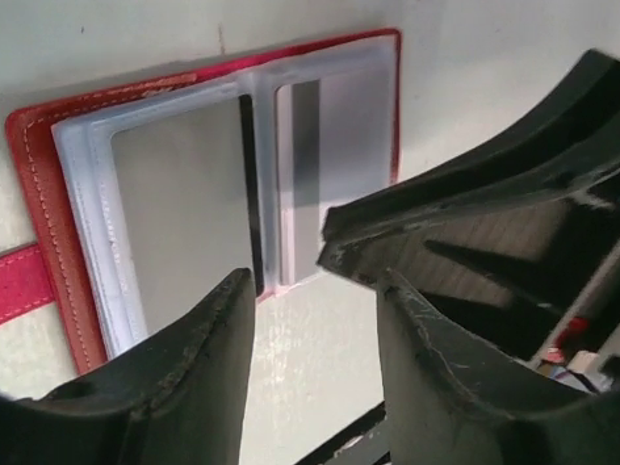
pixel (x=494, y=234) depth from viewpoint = 0.184 m
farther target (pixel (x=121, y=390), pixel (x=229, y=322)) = Pixel (x=229, y=322)
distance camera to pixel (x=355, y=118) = 0.224 m
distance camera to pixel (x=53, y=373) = 0.191 m
